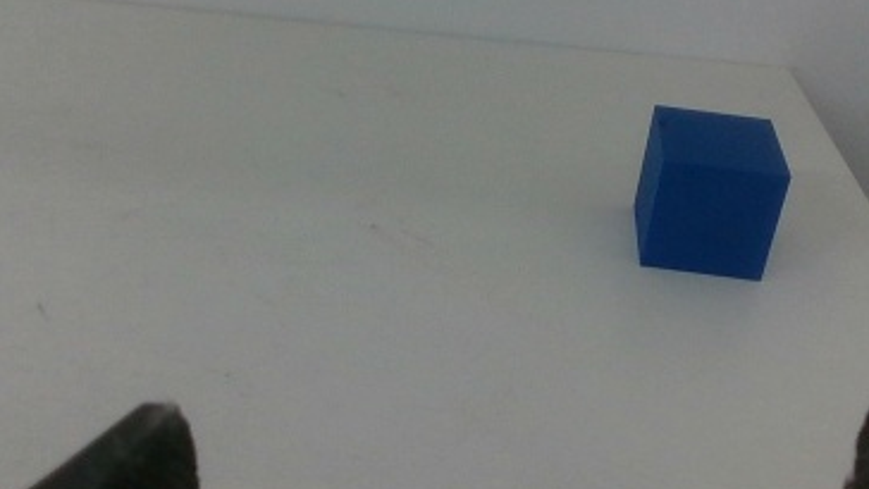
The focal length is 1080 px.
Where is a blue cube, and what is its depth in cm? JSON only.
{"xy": [715, 184], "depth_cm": 42.9}
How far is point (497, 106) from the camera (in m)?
0.574
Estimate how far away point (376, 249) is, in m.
0.441
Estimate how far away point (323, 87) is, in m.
0.569
